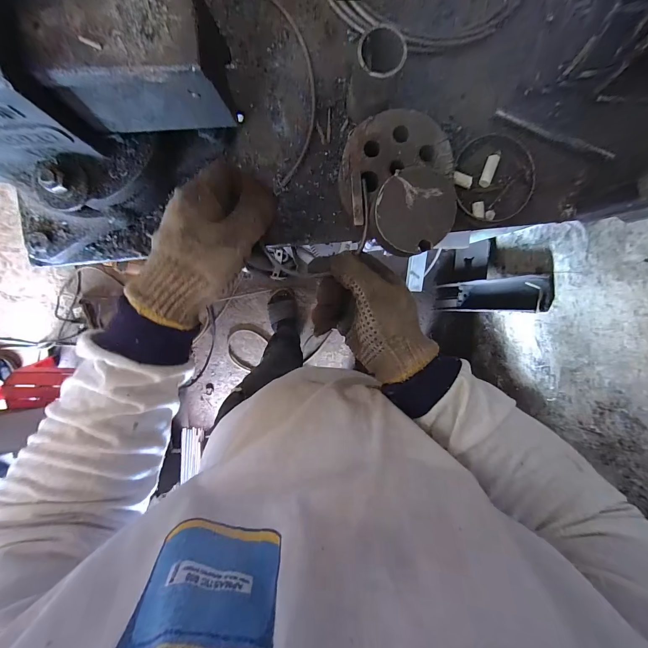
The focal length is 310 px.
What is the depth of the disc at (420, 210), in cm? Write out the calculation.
Endpoints: (414, 166), (413, 255)
Real span ≈ 7.8 cm
Apparent span = √((414 - 413)² + (255 - 166)²) = 89 px
Depth = focal length · real span / apparent span = 310 · 7.8 / 89 = 27.2 cm
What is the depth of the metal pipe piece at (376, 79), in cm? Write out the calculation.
Endpoints: (381, 24), (360, 122)
Real span ≈ 9.4 cm
Apparent span = √((381 - 360)² + (122 - 24)²) = 100 px
Depth = focal length · real span / apparent span = 310 · 9.4 / 100 = 29.1 cm
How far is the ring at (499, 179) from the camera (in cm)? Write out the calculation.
Endpoints: (494, 132), (494, 224)
Real span ≈ 10.1 cm
Apparent span = 224 - 132 = 92 px
Depth = focal length · real span / apparent span = 310 · 10.1 / 92 = 34.0 cm
